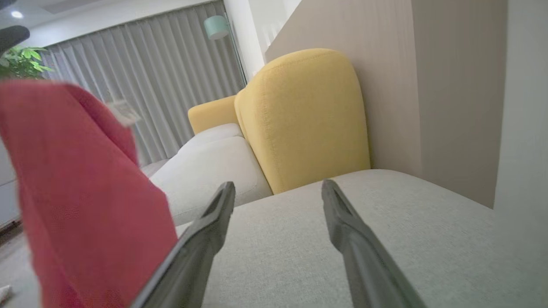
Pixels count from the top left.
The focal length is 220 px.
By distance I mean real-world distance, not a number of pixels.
The direct distance between the spot at (468, 163) and the spot at (224, 132) works out to 189.2 centimetres.
Along the camera's viewing axis, the spot at (391, 165) is 58.9 centimetres out.
From the lens, the spot at (368, 191) is about 40.7 centimetres away.
Relative to the camera, the spot at (426, 278) sits at a depth of 21.0 centimetres.
Comparing how far the spot at (118, 55) and the spot at (250, 268) are from the camera, the nearer is the spot at (250, 268).
Measured from the camera, the spot at (468, 163) is 52.3 centimetres away.
The distance separating the spot at (426, 278) and the spot at (368, 191) is roughly 20.7 centimetres.
